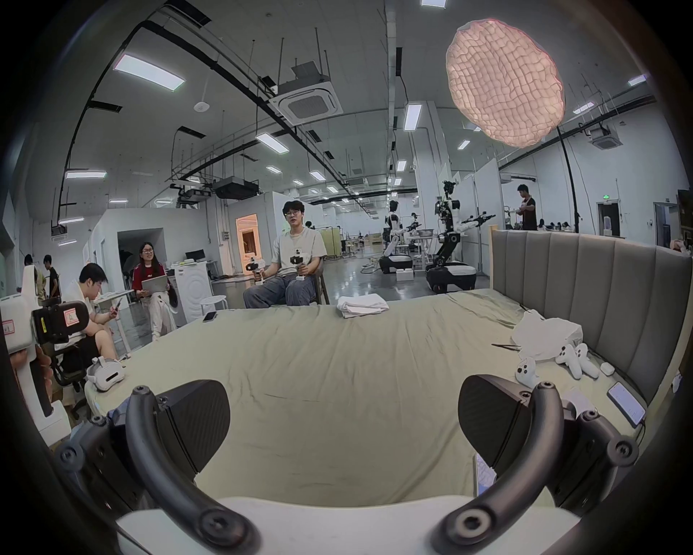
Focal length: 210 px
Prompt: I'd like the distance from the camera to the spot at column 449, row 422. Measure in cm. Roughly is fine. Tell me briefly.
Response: It's about 33 cm away.

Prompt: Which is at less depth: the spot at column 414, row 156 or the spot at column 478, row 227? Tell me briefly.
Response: The nearer one is the spot at column 478, row 227.

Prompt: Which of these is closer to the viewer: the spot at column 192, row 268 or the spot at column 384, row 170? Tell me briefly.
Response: It's the spot at column 192, row 268.

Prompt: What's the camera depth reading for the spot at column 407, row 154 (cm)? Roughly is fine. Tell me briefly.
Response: Close to 629 cm.

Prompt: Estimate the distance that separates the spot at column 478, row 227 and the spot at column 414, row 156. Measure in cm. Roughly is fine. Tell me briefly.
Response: Roughly 370 cm in a straight line.

